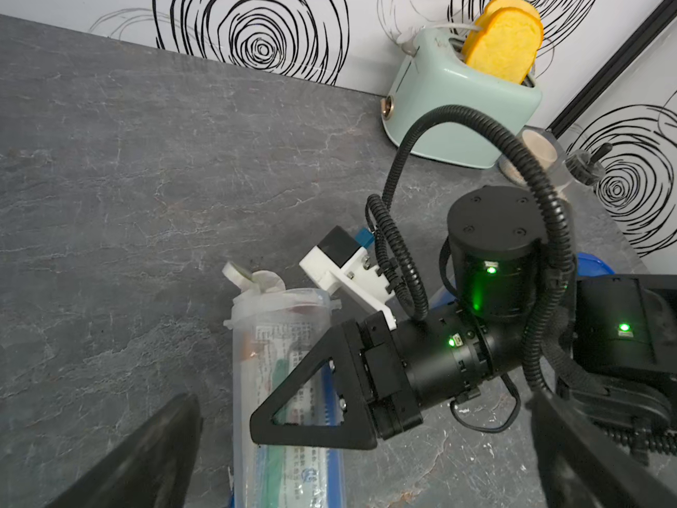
**sideways and vertical correction to aim the gripper at the toiletry kit at 290,471? Report lengths in cm.**
4 cm to the left and 14 cm down, then it's aligned.

**how much further forward from the jaw tips to the toiletry kit at 290,471
Report lengths in cm.**
Estimated 6 cm.

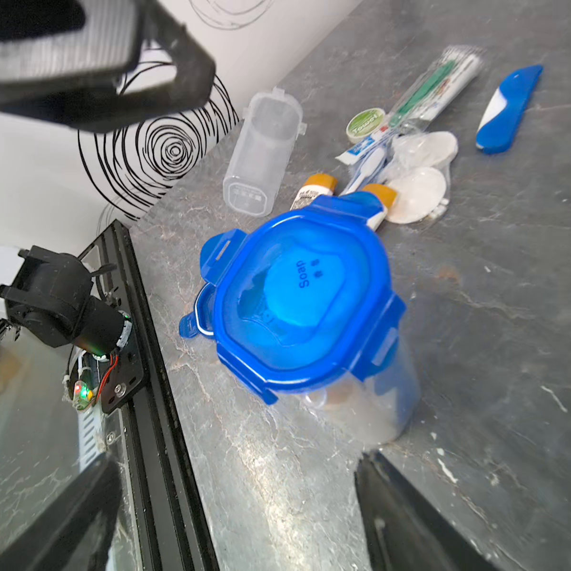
**sideways and vertical correction to aim the gripper at the green sachet? Report lengths in cm.**
20 cm to the right and 11 cm up, then it's aligned.

**how much further forward from the jaw tips to the green sachet
Report lengths in cm.**
Estimated 33 cm.

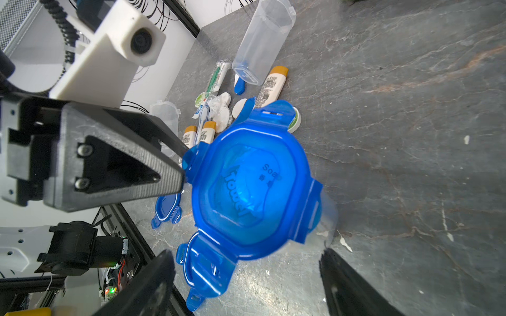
**sideways and vertical correction to aim the gripper at the empty jar? Report lengths in cm.**
2 cm to the right and 12 cm up, then it's aligned.

**how much further forward from the jaw tips to the empty jar
Report lengths in cm.**
Estimated 34 cm.

